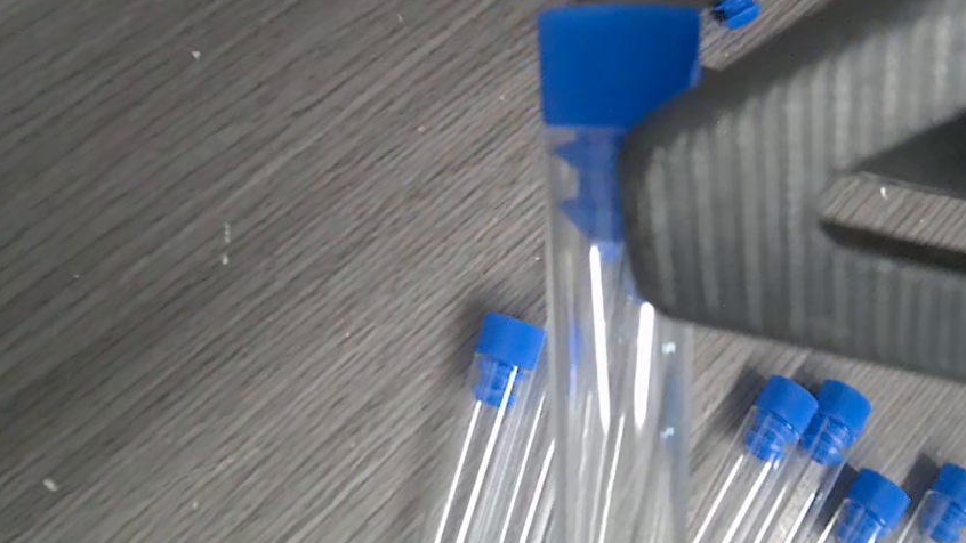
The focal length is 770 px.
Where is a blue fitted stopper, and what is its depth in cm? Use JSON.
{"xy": [843, 410], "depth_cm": 21.8}
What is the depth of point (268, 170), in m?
0.183
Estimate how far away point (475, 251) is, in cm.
19.8
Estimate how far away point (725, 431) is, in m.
0.218
